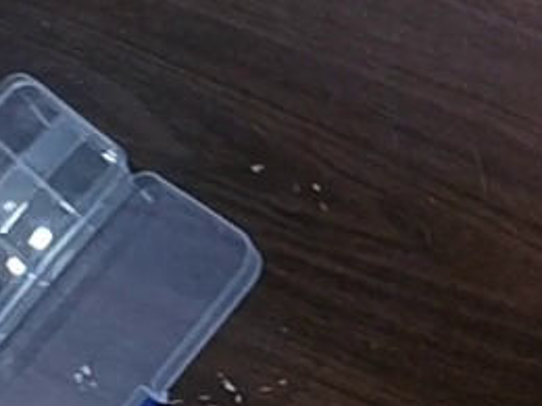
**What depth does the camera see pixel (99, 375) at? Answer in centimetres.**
In camera coordinates, pixel (99, 375) has a depth of 22.4 cm.

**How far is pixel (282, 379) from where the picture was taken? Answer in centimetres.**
From the look of it, pixel (282, 379) is 21.6 cm from the camera.

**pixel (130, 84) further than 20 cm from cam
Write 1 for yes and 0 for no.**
1

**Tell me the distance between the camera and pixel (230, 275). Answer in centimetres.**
The range from the camera to pixel (230, 275) is 23.1 cm.

